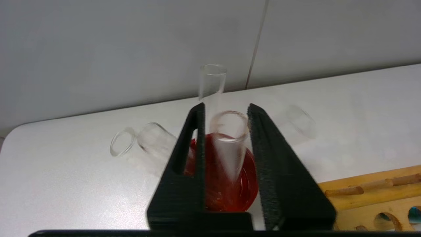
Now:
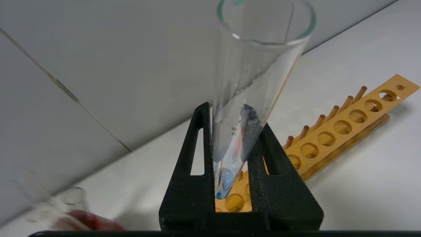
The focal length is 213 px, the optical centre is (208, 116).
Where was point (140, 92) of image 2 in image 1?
[331, 17]
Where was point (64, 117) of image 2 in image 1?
[241, 10]
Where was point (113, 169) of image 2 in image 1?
[228, 99]
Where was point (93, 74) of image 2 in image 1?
out of view
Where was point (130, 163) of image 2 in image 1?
[250, 101]
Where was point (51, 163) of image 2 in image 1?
[179, 65]
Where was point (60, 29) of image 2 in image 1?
out of view
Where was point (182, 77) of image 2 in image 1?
[382, 18]
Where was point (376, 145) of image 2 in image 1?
out of view
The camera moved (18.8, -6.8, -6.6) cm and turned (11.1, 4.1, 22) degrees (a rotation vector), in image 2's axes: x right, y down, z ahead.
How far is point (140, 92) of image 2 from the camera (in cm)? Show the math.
Same point in image 1: (331, 17)
Lens distortion: small
Without the rotation = (331, 17) rotated by (-11.1, -4.1, -22) degrees = (270, 34)
Shift in x = 270 − 140 = 130 px
Pixels from centre = 270 − 208 = 62 px
Depth = (focal length × move right − pixels from centre × move ahead) / shift = (213 × 18.8 − 62 × (-6.6)) / 130 = (4004.4 − (-409.2)) / 130 = 4413.6 / 130 = 34.0 cm
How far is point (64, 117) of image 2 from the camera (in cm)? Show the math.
Same point in image 1: (241, 10)
Lens distortion: small
Without the rotation = (241, 10) rotated by (-11.1, -4.1, -22) degrees = (193, 55)
Shift in x = 193 − 64 = 129 px
Pixels from centre = 193 − 208 = -15 px
Depth = (focal length × move right − pixels from centre × move ahead) / shift = (213 × 18.8 − (-15) × (-6.6)) / 129 = (4004.4 − 99) / 129 = 3905.4 / 129 = 30.3 cm
